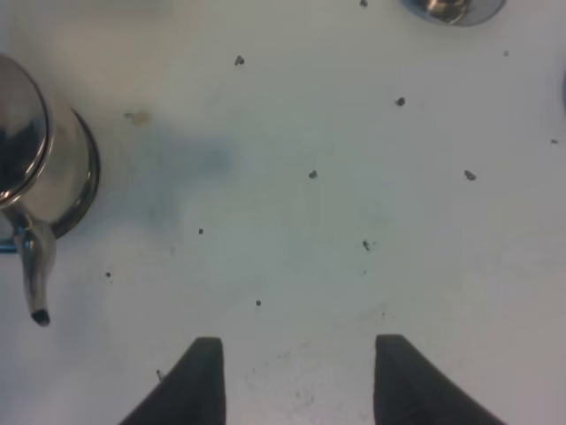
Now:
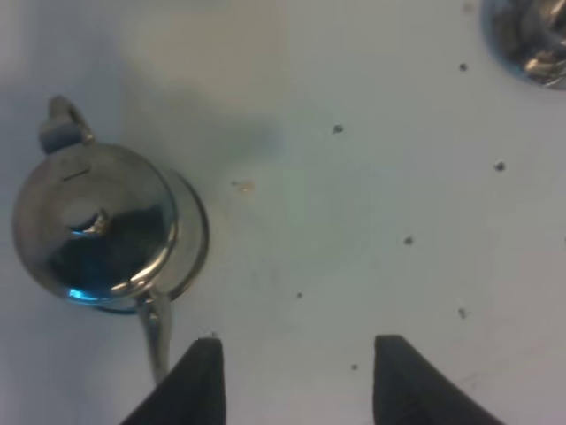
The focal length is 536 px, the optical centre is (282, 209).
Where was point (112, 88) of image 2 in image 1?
out of view
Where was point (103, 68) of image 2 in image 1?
out of view
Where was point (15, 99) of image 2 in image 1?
out of view
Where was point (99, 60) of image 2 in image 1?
out of view
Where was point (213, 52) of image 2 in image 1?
out of view
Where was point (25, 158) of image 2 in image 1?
out of view
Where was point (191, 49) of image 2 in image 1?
out of view
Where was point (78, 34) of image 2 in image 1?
out of view
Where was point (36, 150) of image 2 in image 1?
out of view
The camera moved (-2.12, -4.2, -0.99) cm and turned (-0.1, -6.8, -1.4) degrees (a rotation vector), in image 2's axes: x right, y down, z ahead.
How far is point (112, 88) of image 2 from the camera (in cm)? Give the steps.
Match in image 1: out of view, so can't triangulate
Estimated depth ≈ 32.7 cm
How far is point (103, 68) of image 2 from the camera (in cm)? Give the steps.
Match in image 1: out of view, so can't triangulate
Estimated depth ≈ 32.7 cm
